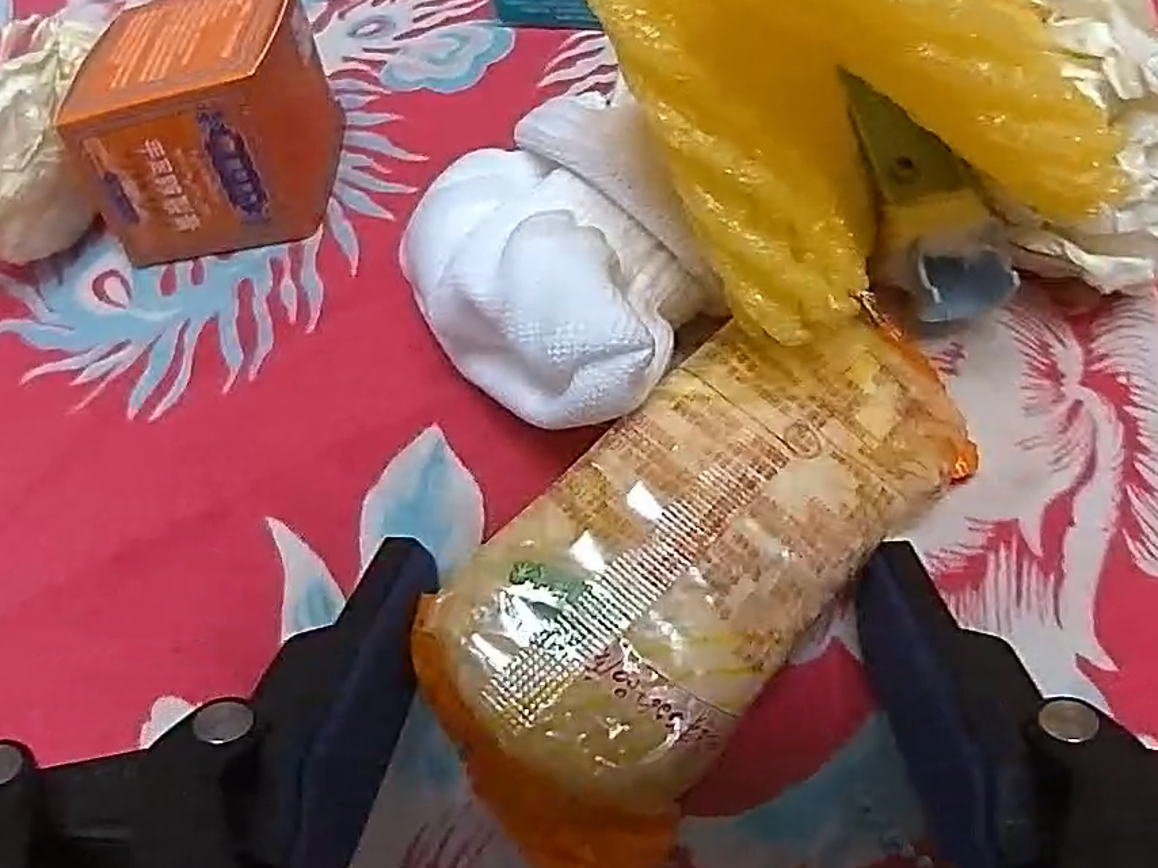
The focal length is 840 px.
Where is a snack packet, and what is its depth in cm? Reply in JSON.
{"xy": [675, 564], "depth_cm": 10.6}
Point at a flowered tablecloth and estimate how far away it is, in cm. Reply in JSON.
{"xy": [38, 483], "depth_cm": 13.4}
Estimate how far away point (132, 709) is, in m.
0.110
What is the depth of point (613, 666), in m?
0.098
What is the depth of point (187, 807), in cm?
6.0
